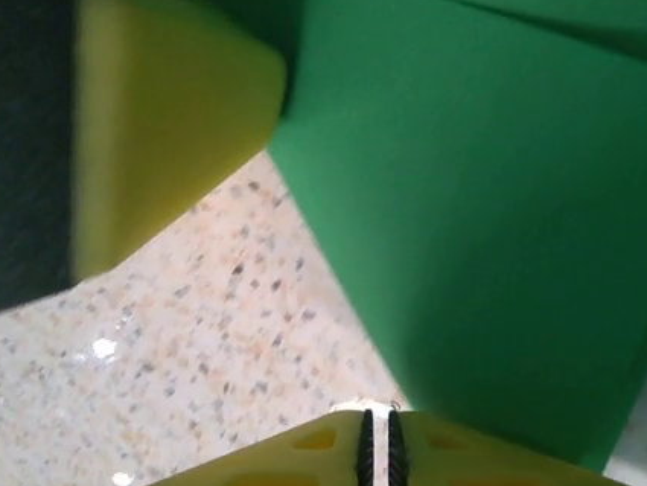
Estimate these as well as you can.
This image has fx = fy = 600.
Can you tell if the point at [114, 380] is closer to the camera than the point at [375, 157]? Answer yes or no.
Answer: No
How much distance lies between the point at [290, 383] and the paper near [522, 229], point to point?
Answer: 0.064 meters
Compute the norm of the vector from the point at [114, 380] to the point at [497, 457].
Answer: 0.119 meters
Compute the norm of the vector from the point at [334, 422] to the point at [624, 369].
Answer: 0.042 meters
Camera distance of the paper near [522, 229]?
Answer: 0.081 meters
For the point at [624, 369] and the point at [290, 383], which is farther from the camera?
Answer: The point at [290, 383]
The point at [497, 457] — depth?
Answer: 0.072 meters
